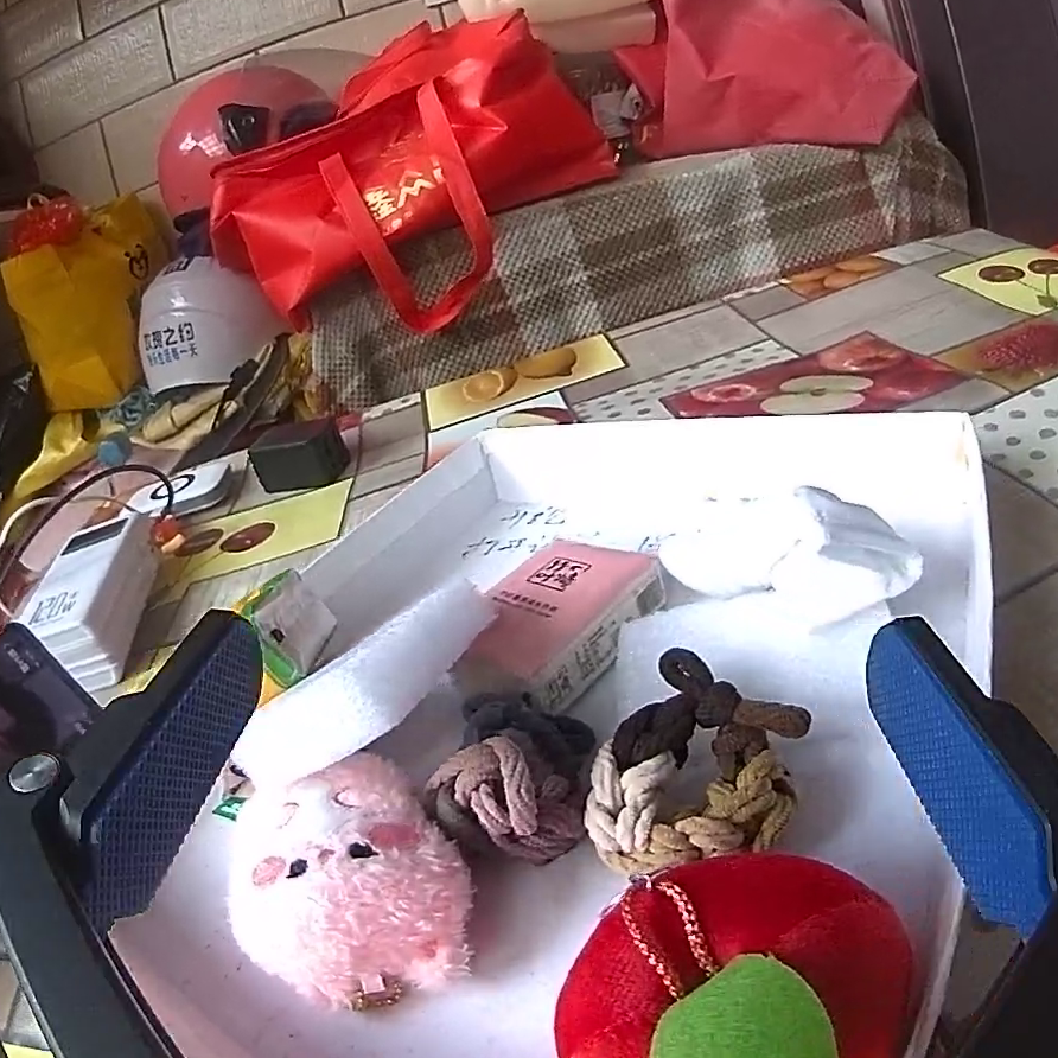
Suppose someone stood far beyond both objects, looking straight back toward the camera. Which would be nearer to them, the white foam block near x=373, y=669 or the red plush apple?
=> the white foam block
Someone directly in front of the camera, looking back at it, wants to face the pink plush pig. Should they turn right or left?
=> right
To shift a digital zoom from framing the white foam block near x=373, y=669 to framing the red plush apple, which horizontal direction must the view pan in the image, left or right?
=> right
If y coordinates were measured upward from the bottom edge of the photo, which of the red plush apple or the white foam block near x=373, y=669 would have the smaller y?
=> the red plush apple
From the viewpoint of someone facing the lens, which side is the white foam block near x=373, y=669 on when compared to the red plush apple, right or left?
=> right
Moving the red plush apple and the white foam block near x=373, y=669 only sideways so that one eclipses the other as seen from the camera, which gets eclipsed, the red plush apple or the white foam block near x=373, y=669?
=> the white foam block
